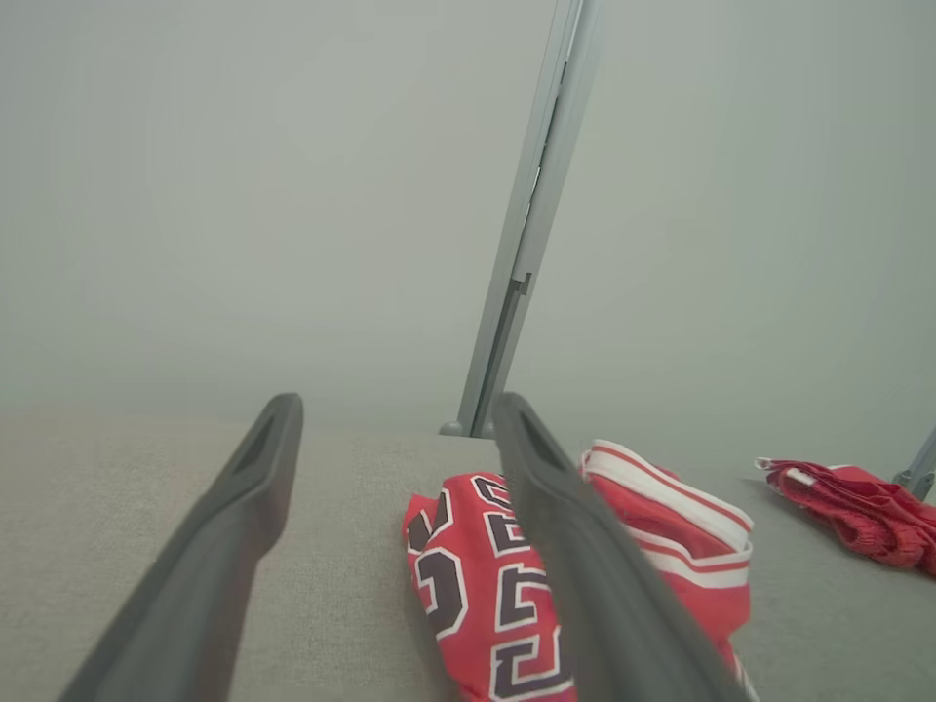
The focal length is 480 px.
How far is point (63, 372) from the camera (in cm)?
68.8
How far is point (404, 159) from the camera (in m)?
0.636
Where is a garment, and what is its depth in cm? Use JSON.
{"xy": [897, 529], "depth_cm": 37.2}
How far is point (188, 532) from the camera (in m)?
0.070
